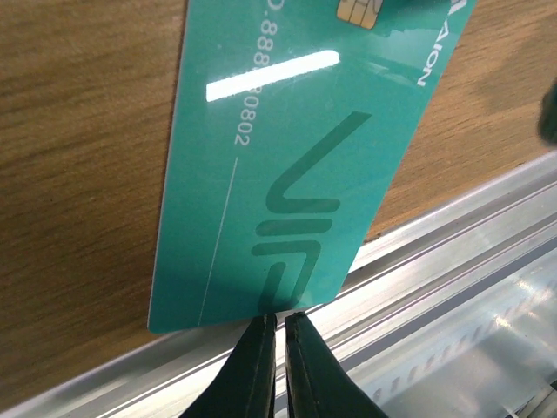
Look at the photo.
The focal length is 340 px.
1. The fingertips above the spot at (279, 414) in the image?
Yes.
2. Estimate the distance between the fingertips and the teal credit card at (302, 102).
It's 64 millimeters.
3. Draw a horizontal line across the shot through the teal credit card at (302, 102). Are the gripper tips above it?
No.
